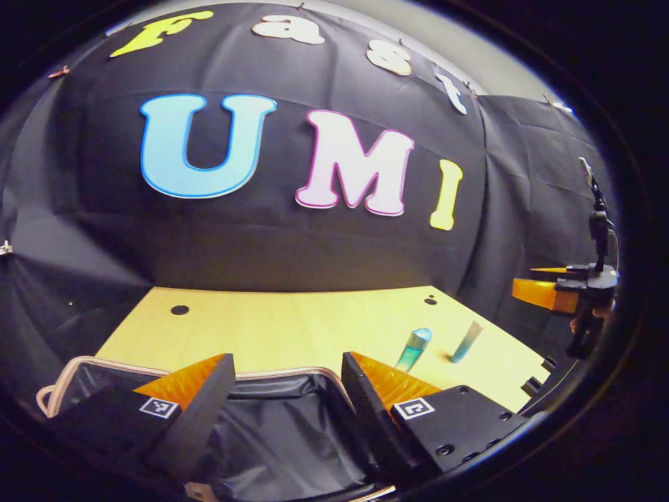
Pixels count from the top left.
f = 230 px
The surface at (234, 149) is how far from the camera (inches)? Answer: Close to 17.6 in.
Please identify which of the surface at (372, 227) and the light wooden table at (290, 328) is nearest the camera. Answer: The closer one is the light wooden table at (290, 328).
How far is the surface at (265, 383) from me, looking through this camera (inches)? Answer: 11.1 in.
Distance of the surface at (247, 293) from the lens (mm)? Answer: The surface at (247, 293) sits about 649 mm away.
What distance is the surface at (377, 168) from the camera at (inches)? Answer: It's about 24.7 in away.
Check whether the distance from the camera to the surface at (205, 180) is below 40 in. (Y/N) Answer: Y
